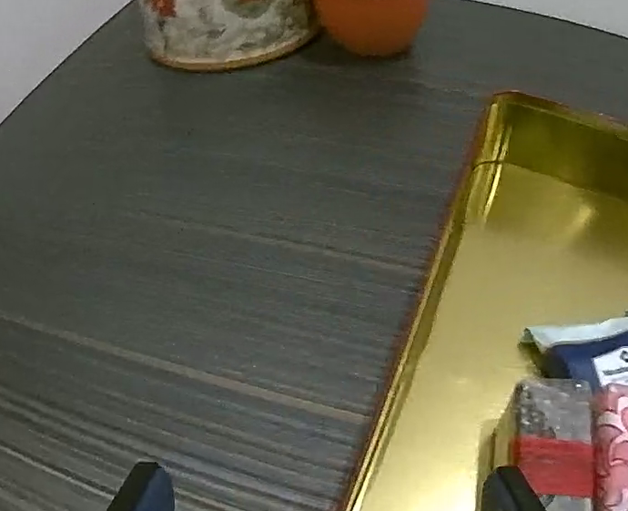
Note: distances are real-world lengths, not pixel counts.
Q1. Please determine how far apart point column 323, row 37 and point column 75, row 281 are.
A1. about 9.7 inches

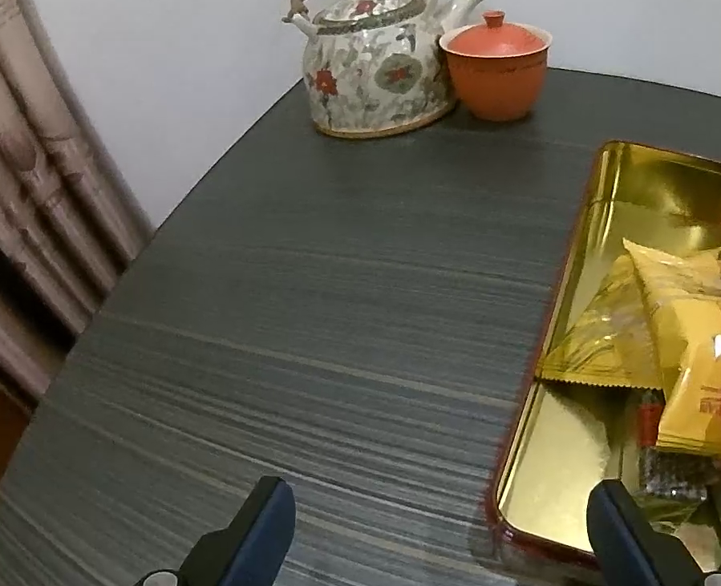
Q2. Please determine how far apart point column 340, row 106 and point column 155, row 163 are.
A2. about 21.4 inches

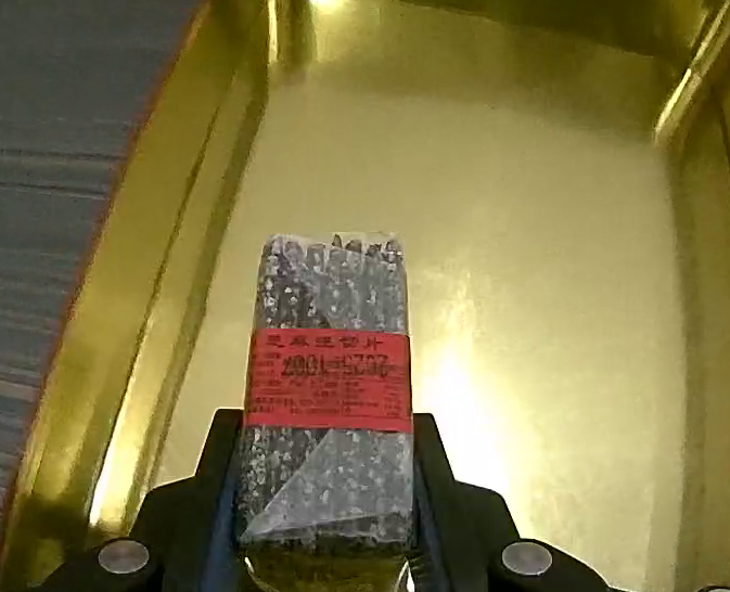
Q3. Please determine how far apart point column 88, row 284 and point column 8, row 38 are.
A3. about 6.0 inches

